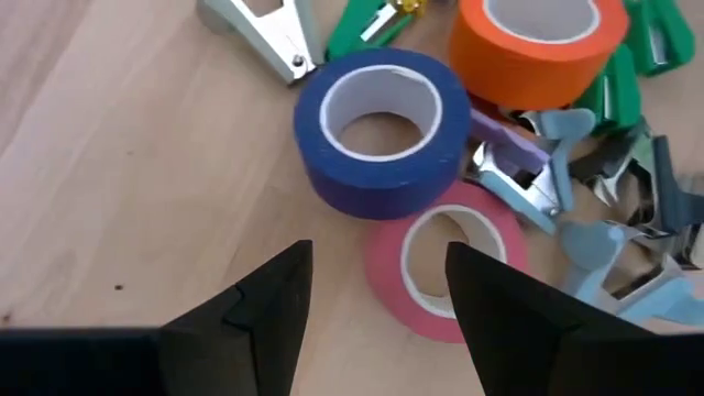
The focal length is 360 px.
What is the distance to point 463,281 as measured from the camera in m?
0.093

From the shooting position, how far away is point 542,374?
63 mm

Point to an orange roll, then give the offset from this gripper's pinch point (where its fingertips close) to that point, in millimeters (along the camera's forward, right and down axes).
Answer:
(540, 44), offset (15, 56, -73)

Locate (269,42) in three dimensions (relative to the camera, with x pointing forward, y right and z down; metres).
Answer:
(0.136, -0.031, -0.060)

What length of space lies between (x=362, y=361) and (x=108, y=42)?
166mm

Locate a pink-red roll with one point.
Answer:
(387, 272)

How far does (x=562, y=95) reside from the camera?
0.439 feet

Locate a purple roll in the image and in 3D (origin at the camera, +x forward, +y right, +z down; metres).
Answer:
(383,125), at (0.157, 0.014, -0.032)

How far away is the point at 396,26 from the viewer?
15.0 cm

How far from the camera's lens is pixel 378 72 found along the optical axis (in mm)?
129

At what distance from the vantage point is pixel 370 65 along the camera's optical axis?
0.129 meters

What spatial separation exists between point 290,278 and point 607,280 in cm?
16.6

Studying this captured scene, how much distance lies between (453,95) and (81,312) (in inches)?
6.19

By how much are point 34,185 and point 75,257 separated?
31mm

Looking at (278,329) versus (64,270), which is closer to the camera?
(278,329)

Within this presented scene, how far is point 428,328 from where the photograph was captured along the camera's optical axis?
0.132m

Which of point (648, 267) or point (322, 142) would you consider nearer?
point (322, 142)

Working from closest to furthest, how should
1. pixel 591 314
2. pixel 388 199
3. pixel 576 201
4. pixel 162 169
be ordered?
pixel 591 314
pixel 388 199
pixel 162 169
pixel 576 201

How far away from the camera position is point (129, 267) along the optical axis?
13.7cm

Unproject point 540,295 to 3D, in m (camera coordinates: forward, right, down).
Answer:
(0.070, 0.038, 0.019)
